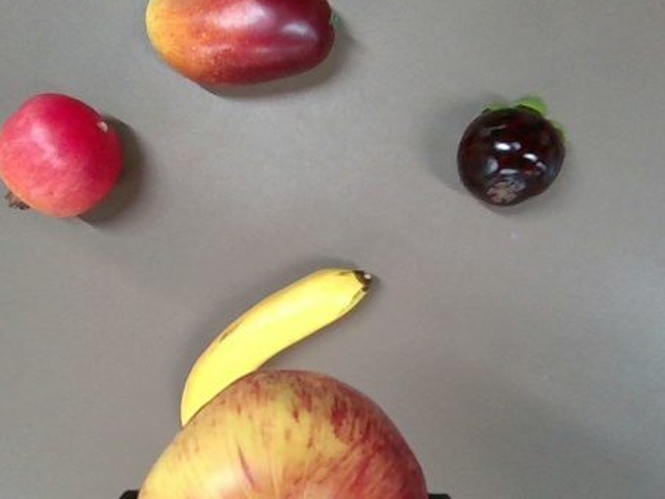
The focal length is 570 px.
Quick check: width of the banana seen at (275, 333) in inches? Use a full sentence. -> The breadth of the banana seen at (275, 333) is about 1.4 inches.
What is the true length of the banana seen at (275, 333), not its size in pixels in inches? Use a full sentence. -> Lengthwise, the banana seen at (275, 333) comes in at around 5.9 inches.
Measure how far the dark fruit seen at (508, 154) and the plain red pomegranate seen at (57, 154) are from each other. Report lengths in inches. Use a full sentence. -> A string stretched from the dark fruit seen at (508, 154) to the plain red pomegranate seen at (57, 154) would measure 10.8 inches.
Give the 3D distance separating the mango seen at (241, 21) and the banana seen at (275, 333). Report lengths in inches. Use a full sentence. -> The distance from the mango seen at (241, 21) to the banana seen at (275, 333) is 7.6 inches.
